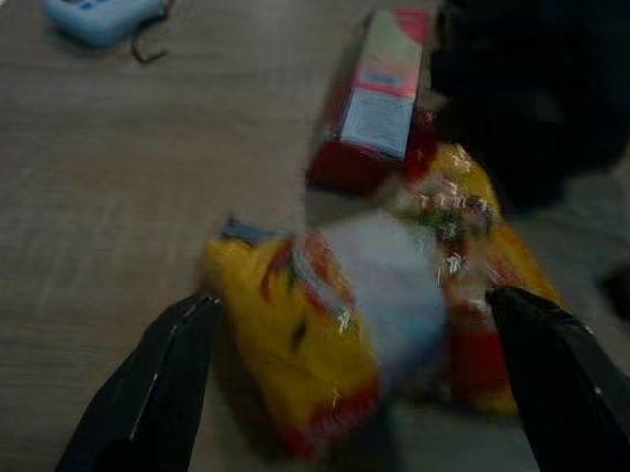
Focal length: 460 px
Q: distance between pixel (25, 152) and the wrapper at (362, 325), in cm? Approx. 18.4 centimeters.
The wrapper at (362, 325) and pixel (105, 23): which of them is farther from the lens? Pixel (105, 23).
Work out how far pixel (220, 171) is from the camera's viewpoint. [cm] Approx. 20.9 centimeters.
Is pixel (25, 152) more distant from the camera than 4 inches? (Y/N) Y.
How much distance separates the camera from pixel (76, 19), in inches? Approx. 10.4 inches.
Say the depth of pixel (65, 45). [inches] Approx. 10.7 inches.
